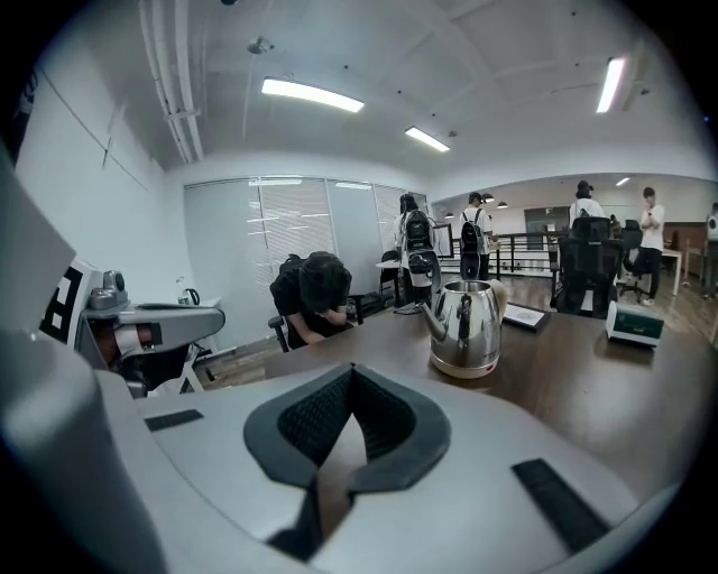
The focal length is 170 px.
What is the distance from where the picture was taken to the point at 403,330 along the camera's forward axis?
20.80 inches

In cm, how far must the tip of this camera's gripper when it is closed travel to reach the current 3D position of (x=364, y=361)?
33.0

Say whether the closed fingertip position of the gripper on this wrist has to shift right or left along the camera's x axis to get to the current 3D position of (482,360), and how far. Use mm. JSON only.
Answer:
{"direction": "right", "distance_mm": 243}

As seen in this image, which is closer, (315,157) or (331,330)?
(331,330)

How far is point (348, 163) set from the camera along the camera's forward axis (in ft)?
9.231

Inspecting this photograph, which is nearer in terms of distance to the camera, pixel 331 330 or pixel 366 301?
pixel 331 330

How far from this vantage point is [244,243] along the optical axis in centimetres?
206.6

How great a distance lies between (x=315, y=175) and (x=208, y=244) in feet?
6.403

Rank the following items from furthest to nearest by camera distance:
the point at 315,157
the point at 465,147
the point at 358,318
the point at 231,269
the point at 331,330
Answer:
the point at 465,147 → the point at 315,157 → the point at 231,269 → the point at 358,318 → the point at 331,330

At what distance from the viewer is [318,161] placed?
2.506 m

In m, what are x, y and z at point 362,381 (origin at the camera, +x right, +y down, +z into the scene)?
(0.004, 0.059, 0.093)

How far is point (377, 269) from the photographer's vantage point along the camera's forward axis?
10.992 feet

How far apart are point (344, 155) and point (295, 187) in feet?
3.986

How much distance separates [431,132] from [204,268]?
4836mm

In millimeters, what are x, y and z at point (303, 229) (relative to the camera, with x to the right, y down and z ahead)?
(-834, -835, 2529)

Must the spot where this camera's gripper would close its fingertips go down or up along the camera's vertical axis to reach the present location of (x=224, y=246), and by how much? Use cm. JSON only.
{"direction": "up", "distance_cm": 54.3}

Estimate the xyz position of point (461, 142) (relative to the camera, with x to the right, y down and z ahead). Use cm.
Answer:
(245.7, -328.2, 293.4)

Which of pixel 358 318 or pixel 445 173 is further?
pixel 445 173

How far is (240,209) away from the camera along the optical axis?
6.515ft

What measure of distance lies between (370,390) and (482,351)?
29.2 centimetres

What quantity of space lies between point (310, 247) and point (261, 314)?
1.257m

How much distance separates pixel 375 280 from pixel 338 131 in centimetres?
298.3

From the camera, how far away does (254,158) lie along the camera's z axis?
1.943 meters

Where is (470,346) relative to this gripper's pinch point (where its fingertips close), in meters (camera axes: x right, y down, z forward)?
(0.217, 0.066, 0.162)

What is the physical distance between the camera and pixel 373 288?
332.6 centimetres

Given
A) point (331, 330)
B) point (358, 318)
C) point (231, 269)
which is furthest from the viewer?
point (231, 269)

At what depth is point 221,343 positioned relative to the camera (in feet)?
6.278
